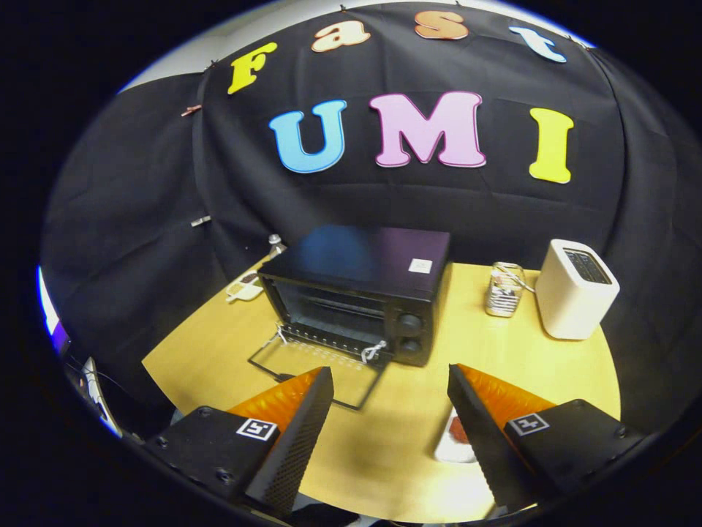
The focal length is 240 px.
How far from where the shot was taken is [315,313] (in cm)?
55.6

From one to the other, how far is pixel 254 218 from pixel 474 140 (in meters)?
0.99

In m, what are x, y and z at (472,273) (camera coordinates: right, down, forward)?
(0.335, 0.030, 0.606)

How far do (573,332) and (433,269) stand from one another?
0.34 meters

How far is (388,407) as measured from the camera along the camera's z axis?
32.3cm

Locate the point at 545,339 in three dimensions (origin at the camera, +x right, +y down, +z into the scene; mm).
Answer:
(387, 176, 344)

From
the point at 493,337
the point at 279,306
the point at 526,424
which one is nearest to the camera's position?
the point at 526,424

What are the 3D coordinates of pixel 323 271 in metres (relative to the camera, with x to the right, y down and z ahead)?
(-0.047, 0.016, 0.403)

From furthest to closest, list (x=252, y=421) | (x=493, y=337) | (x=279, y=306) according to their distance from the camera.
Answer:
(x=279, y=306) > (x=493, y=337) > (x=252, y=421)

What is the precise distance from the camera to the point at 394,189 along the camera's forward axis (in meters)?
0.77

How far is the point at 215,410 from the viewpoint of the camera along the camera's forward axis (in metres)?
0.07

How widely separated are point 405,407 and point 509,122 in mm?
872

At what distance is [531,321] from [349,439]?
456mm

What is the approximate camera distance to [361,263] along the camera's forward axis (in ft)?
1.34

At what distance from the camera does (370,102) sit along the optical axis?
619 millimetres

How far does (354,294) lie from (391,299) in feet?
0.19

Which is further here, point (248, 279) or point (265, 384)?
point (248, 279)

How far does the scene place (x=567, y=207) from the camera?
1.734ft

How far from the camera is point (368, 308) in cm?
50.6

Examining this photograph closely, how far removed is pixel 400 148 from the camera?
683 mm

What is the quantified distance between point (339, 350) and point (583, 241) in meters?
0.90

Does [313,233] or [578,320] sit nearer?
[578,320]

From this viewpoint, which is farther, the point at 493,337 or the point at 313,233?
the point at 313,233
